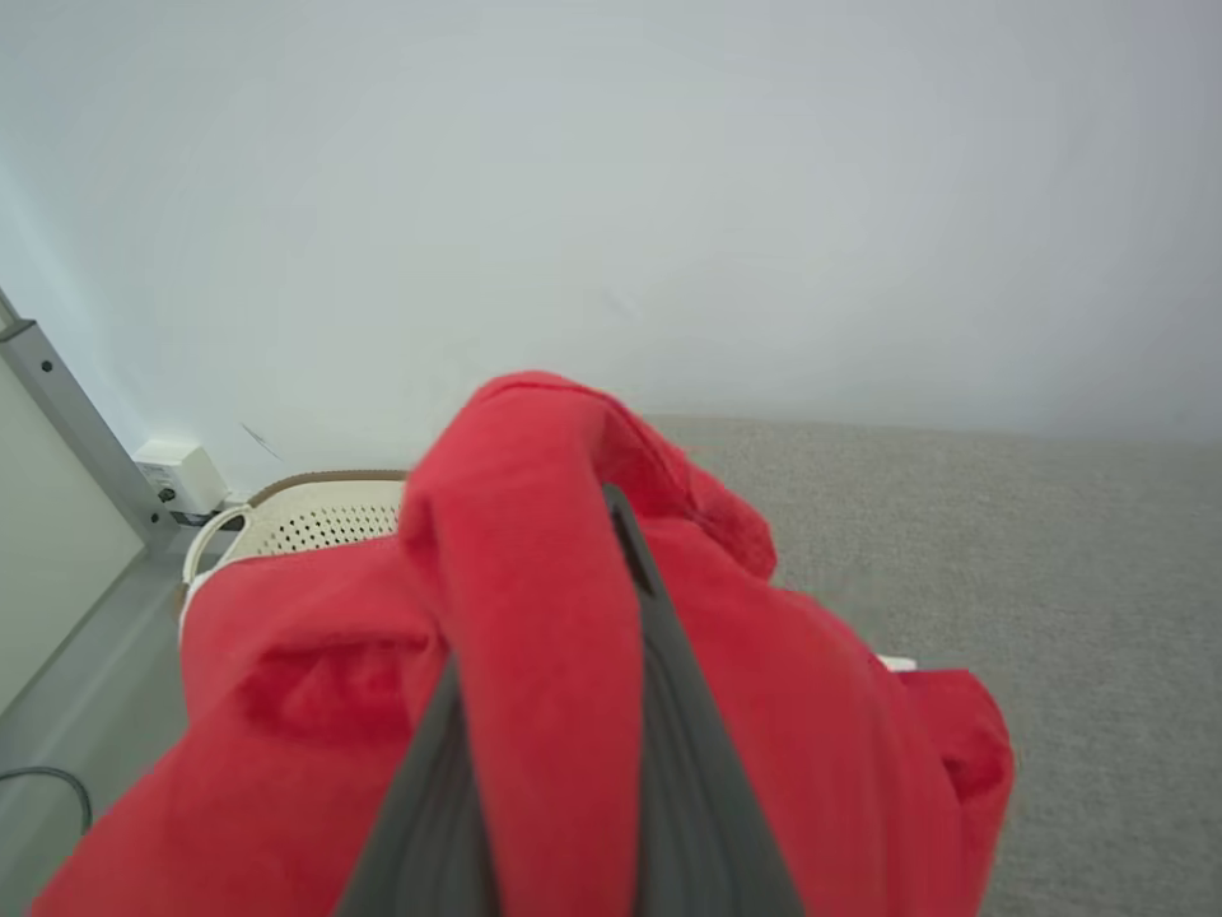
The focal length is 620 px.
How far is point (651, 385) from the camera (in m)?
0.52
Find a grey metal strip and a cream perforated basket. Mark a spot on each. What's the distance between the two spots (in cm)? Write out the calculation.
Grey metal strip: at (21, 341), depth ≈ 58.9 cm
Cream perforated basket: at (332, 507), depth ≈ 70.9 cm
Offset across the image ≈ 31.5 cm
Depth offset = 70.9 - 58.9 = 12.0 cm
Total distance = √(offset across the image² + depth offset²) = √(31.5² + 12.0²) = 33.7 cm
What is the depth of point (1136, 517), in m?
0.26
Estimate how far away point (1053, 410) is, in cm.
43.6
